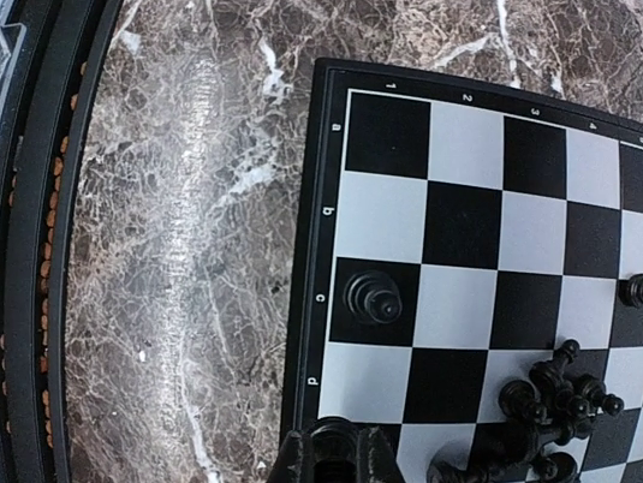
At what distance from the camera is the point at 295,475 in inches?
2.78

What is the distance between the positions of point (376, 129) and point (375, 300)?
0.210ft

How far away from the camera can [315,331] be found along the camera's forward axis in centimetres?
14.8

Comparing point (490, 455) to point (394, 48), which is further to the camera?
point (394, 48)

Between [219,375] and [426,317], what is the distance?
8.8 cm

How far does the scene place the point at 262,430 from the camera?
16.4cm

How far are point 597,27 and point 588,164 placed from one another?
94 mm

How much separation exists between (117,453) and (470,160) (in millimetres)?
204

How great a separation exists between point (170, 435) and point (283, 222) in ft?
0.355

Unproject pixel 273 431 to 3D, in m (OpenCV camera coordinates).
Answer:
(-0.021, 0.082, 0.164)

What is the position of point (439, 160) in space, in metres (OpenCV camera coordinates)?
(0.045, -0.031, 0.151)

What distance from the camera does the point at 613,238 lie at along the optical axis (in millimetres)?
151

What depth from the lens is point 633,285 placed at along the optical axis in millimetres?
146

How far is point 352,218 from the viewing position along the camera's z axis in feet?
0.490

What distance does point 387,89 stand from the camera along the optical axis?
151mm

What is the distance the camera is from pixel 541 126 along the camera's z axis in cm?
15.2

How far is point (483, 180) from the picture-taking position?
0.151 meters

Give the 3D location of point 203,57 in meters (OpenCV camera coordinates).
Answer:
(-0.053, -0.082, 0.166)

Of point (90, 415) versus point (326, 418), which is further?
point (90, 415)

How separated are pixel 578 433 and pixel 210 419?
15.9cm

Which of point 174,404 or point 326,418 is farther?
point 174,404
